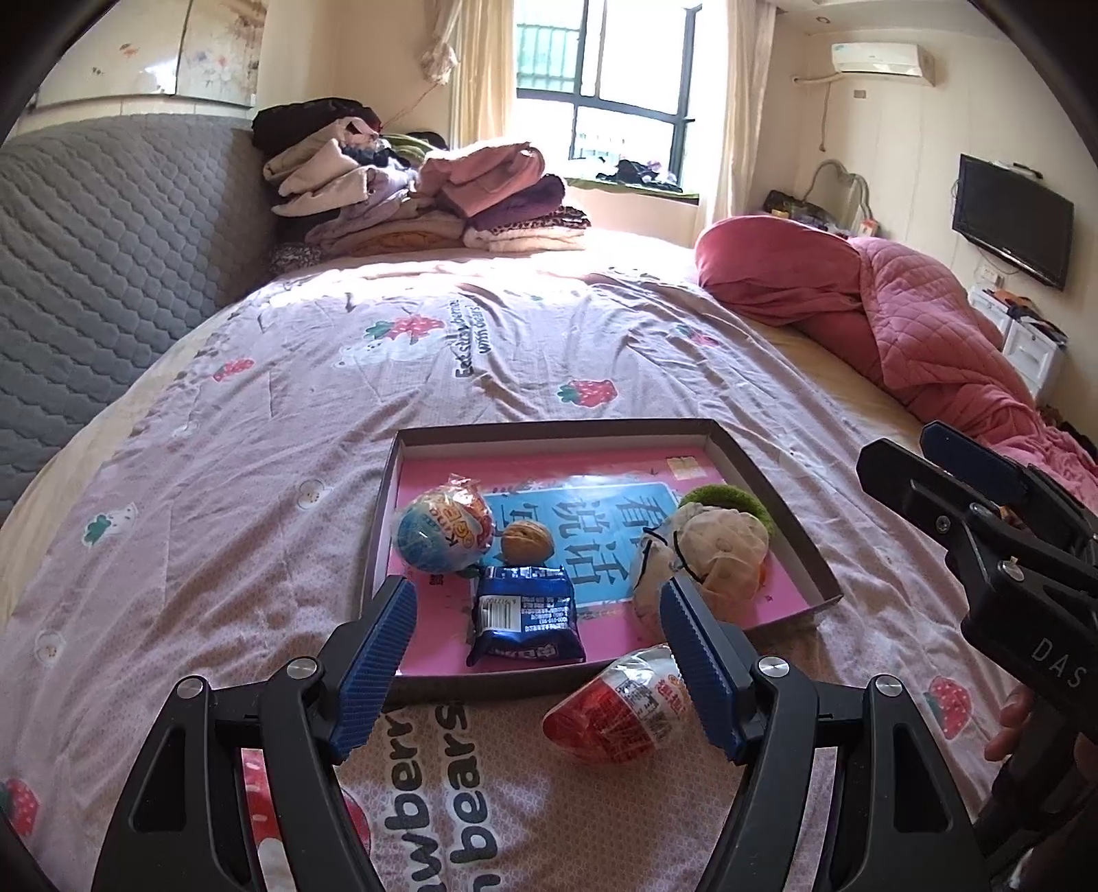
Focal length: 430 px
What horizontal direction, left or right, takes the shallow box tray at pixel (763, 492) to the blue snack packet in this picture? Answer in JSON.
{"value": "left"}

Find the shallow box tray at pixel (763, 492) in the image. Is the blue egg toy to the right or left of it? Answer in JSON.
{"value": "left"}

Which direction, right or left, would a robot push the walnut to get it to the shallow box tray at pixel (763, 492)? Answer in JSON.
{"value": "right"}

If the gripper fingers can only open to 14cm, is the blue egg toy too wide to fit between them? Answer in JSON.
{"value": false}

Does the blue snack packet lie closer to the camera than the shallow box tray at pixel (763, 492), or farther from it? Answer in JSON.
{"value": "closer"}

